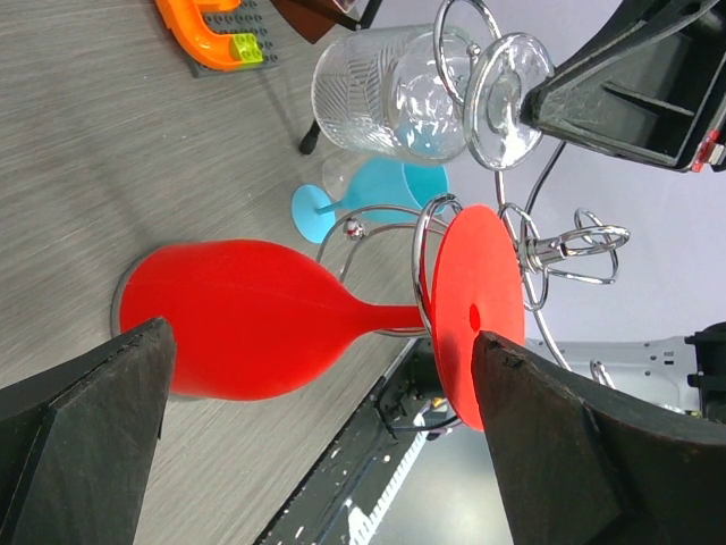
camera depth of the spot at (34, 367): 34.9 centimeters
lens-to-spot at (309, 106) distance: 64.0 centimeters
the spot at (70, 181) z-depth: 39.0 centimeters
depth at the spot at (429, 178): 54.0 centimeters
